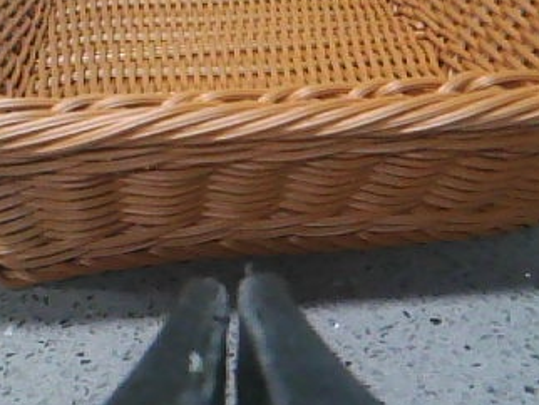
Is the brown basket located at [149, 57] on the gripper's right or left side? left
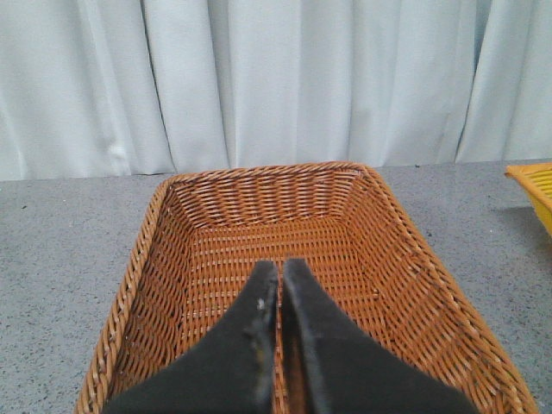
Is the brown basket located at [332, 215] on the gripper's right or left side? right
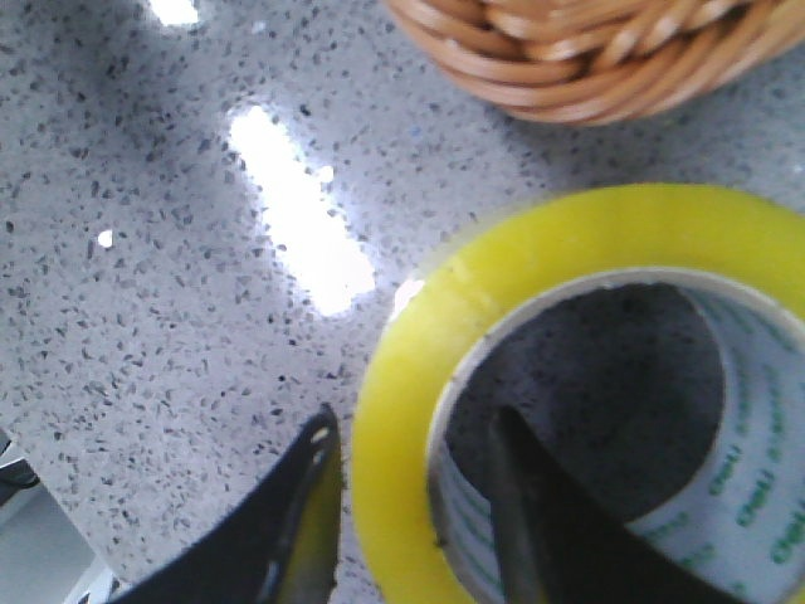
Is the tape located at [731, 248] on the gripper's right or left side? right
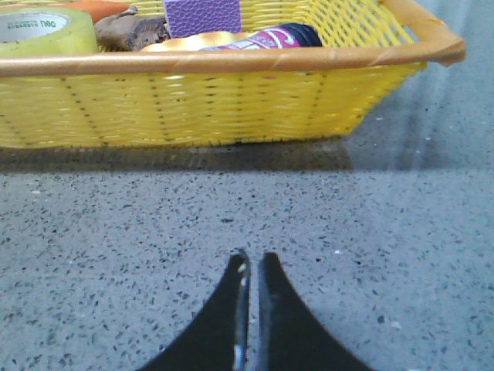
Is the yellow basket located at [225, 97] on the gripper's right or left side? left
